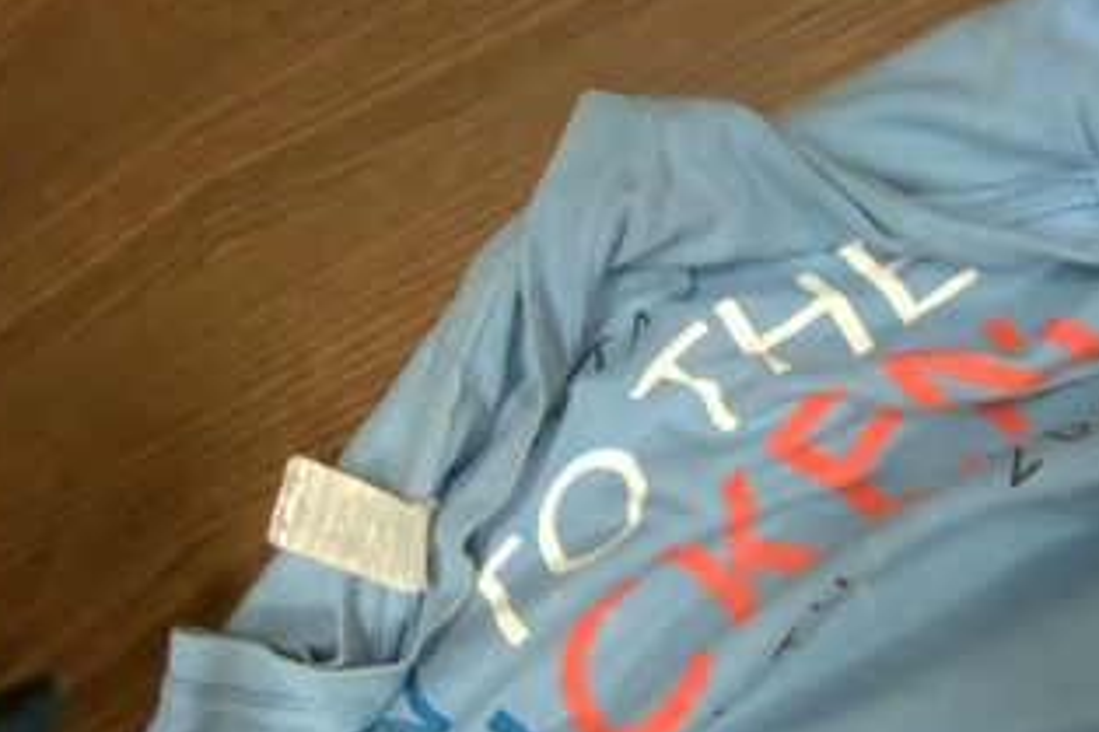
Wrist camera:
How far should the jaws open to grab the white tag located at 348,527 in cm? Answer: 2.5 cm
